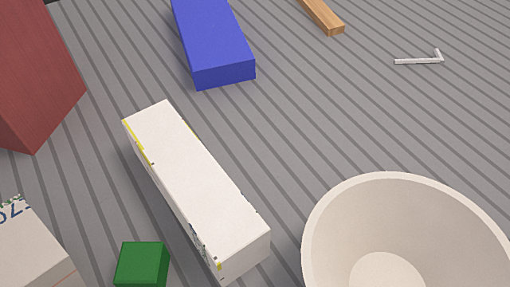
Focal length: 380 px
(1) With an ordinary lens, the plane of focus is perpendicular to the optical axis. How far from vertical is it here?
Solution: 52 degrees.
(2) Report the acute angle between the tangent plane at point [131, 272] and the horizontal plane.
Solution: 0 degrees.
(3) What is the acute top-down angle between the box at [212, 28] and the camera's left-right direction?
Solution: 73 degrees.
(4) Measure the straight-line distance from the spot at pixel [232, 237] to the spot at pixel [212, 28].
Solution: 0.214 meters.
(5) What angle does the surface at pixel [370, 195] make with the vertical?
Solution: 30 degrees.
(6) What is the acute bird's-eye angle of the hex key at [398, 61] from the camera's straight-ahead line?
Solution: 90 degrees.
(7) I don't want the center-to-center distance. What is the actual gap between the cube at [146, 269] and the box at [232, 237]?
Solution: 0.016 meters.
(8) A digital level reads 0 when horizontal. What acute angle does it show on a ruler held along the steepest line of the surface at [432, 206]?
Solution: 60 degrees.
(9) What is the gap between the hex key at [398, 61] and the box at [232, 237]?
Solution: 0.201 meters.
